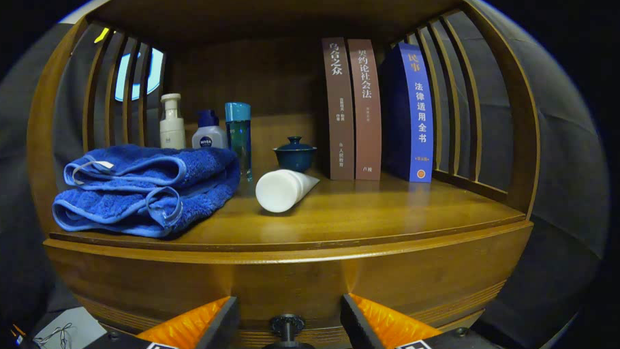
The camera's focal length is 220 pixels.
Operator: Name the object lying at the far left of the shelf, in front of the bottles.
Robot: A folded blue towel.
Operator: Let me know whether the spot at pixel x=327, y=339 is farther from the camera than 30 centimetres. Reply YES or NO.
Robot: NO
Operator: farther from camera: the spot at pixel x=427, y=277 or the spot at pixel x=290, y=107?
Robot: Farther: the spot at pixel x=290, y=107
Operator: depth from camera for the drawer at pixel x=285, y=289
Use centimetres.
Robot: The camera is 11.6 centimetres from the drawer at pixel x=285, y=289.
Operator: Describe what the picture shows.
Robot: A wide-angle view of a wooden shelf holding a folded blue towel, several bottles, a white tube, a small lidded pot and three thick books, with orange and black gripper fingers at the bottom edge.
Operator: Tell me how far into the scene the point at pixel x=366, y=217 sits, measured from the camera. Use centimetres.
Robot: That's 17.3 centimetres.
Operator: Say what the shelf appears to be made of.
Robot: The shelf appears to be made of varnished wood.
